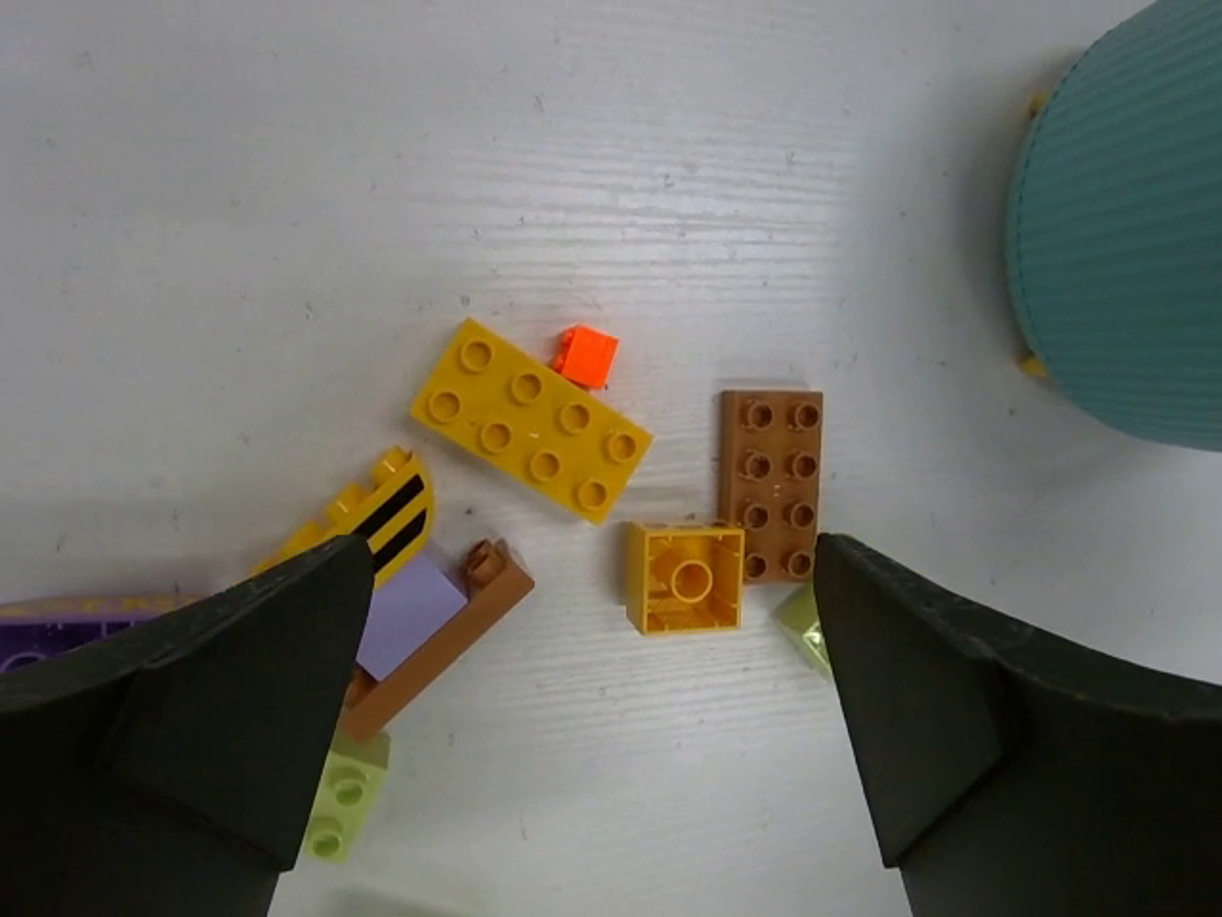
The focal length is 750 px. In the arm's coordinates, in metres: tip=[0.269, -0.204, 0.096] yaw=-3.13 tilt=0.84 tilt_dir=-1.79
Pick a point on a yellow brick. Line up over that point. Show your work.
Yellow brick: pixel (533, 421)
Spot straight below the gripper: (531, 502)
Error right in the picture ≈ -0.002 m
Error up in the picture ≈ 0.025 m
Picture right, in the arm's axes = (cos(yaw), sin(yaw)) = (cos(-3.13), sin(-3.13)) = (-1.000, -0.012)
Picture up, in the arm's axes = (-sin(yaw), cos(yaw)) = (0.012, -1.000)
Move = error right × picture right + error up × picture up = -0.002 × (-1.000, -0.012) + 0.025 × (0.012, -1.000) = (0.002, -0.025) m
New position = tip + move = (0.269, -0.204) + (0.002, -0.025) = (0.271, -0.229) m
Distance to move = √(0.002² + (-0.025)²) = 0.025 m
Lined up before the move (within 0.02 m)? 0.025 ≥ 0.02, so no
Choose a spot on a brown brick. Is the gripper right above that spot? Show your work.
Brown brick: pixel (772, 484)
Spot straight below the gripper: (531, 502)
Error right in the picture ≈ 0.076 m
Error up in the picture ≈ 0.004 m
Picture right, in the arm's axes = (cos(yaw), sin(yaw)) = (cos(-3.13), sin(-3.13)) = (-1.000, -0.012)
Picture up, in the arm's axes = (-sin(yaw), cos(yaw)) = (0.012, -1.000)
Move = error right × picture right + error up × picture up = 0.076 × (-1.000, -0.012) + 0.004 × (0.012, -1.000) = (-0.076, -0.005) m
New position = tip + move = (0.269, -0.204) + (-0.076, -0.005) = (0.193, -0.209) m
Distance to move = √((-0.076)² + (-0.005)²) = 0.076 m
Lined up (within 0.02 m)? 0.076 ≥ 0.02, so no
